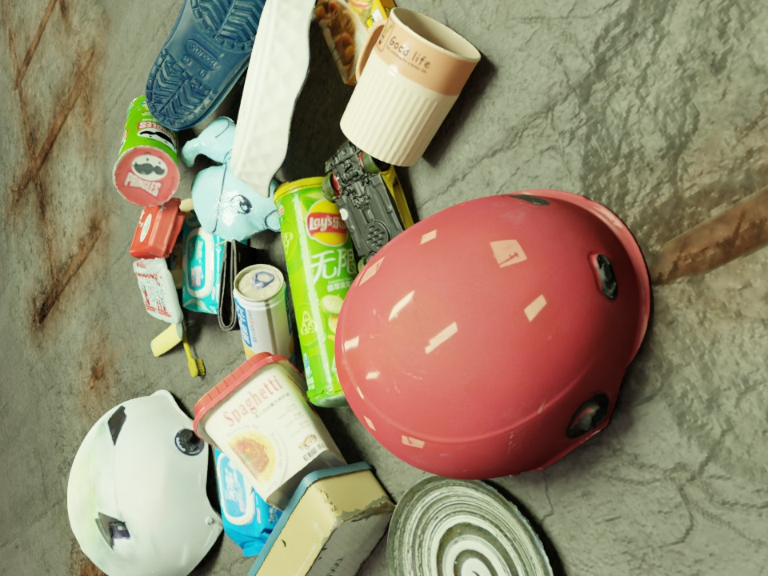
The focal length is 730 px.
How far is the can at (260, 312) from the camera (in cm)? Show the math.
Edges: (257, 263), (272, 354)
Physical span across the view ~ 9.5 cm
Span in pixels = sqrt((272 - 257)**2 + (354 - 263)**2) = 92 px
Depth = focal length * physical span / span in pixels = 730 * 9.5 / 92 = 75.4 cm
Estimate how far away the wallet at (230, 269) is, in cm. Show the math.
Edges: (242, 242), (229, 331)
Physical span across the view ~ 9.8 cm
Span in pixels = sqrt((242 - 229)**2 + (331 - 242)**2) = 90 px
Depth = focal length * physical span / span in pixels = 730 * 9.8 / 90 = 79.5 cm
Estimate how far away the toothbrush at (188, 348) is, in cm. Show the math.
Edges: (176, 262), (200, 376)
Physical span across the view ~ 15.9 cm
Span in pixels = sqrt((200 - 176)**2 + (376 - 262)**2) = 116 px
Depth = focal length * physical span / span in pixels = 730 * 15.9 / 116 = 100.1 cm
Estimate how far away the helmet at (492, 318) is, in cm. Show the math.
Edges: (337, 324), (650, 322)
Physical span across the view ~ 22.8 cm
Span in pixels = sqrt((650 - 337)**2 + (324 - 322)**2) = 313 px
Depth = focal length * physical span / span in pixels = 730 * 22.8 / 313 = 53.2 cm
